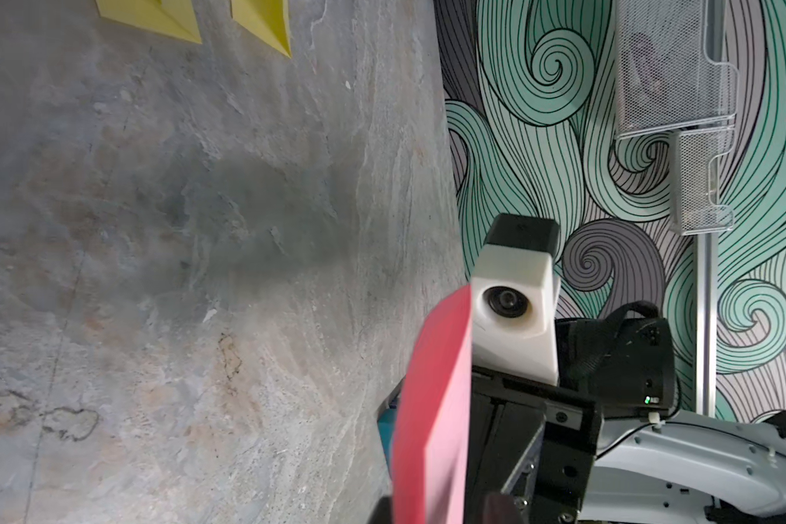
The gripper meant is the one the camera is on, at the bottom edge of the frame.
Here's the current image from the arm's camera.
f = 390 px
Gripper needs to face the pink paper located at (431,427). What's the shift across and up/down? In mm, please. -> left: 3 and up: 34
